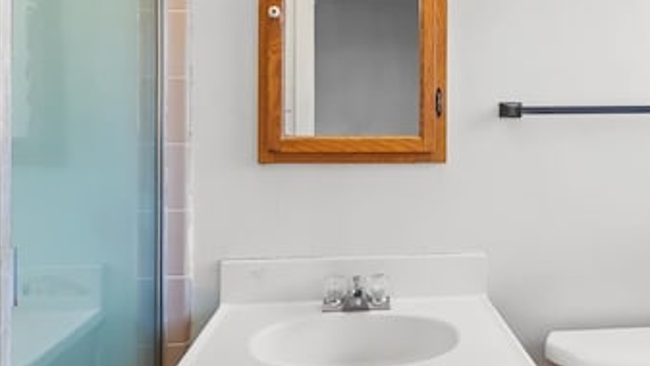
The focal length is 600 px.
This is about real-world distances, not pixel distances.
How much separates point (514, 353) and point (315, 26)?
2.67 feet

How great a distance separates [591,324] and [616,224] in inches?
10.0

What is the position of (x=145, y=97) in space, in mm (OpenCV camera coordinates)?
(-383, -191, 1374)

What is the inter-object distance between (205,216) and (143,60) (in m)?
0.37

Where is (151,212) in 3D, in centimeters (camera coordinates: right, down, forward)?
(-38, 6, 143)

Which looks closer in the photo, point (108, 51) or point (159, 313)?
point (108, 51)

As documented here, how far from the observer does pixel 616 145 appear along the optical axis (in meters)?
1.39

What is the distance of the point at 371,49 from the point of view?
4.50ft

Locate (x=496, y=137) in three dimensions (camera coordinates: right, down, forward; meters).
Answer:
(0.42, -0.11, 1.40)

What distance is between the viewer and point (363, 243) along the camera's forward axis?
4.74ft

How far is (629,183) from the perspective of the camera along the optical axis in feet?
4.60

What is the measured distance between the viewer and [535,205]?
55.7 inches

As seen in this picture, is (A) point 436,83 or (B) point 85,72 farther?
(A) point 436,83

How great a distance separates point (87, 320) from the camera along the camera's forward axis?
3.85ft

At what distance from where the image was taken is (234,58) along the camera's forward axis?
1405 millimetres

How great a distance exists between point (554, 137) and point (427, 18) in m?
0.43

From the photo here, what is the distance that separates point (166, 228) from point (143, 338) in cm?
24

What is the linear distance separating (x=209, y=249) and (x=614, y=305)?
987 millimetres

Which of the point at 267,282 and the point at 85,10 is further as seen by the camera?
the point at 267,282

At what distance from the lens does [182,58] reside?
1.42m

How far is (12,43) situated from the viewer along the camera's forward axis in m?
0.84
